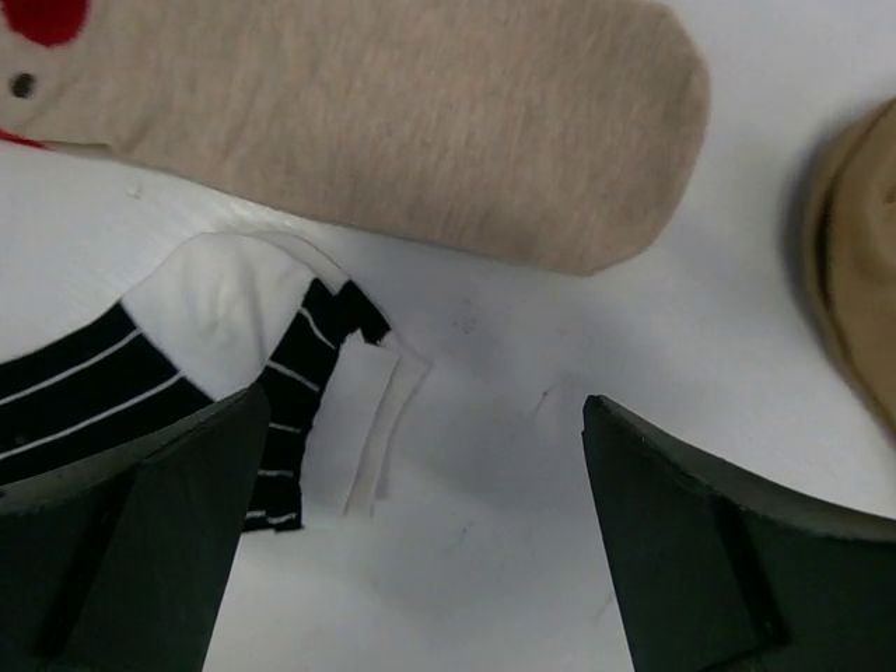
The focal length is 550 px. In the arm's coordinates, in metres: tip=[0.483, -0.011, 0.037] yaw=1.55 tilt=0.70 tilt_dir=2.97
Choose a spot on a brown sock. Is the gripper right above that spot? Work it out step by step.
Brown sock: pixel (850, 220)
Going straight down, the gripper lands at: (418, 380)
Gap right in the image: about 0.127 m
Gap up in the image: about 0.051 m
Image right, in the arm's axes = (cos(yaw), sin(yaw)) = (cos(1.55), sin(1.55)) = (0.021, 1.000)
Image up, in the arm's axes = (-sin(yaw), cos(yaw)) = (-1.000, 0.021)
Move = gap right * image right + gap up * image up = 0.127 * (0.021, 1.000) + 0.051 * (-1.000, 0.021) = (-0.048, 0.128) m
New position = tip + move = (0.483, -0.011) + (-0.048, 0.128) = (0.435, 0.117) m
Distance to move = sqrt((-0.048)^2 + 0.128^2) = 0.137 m
Lined up (within 0.02 m)? 0.137 >= 0.02, so no
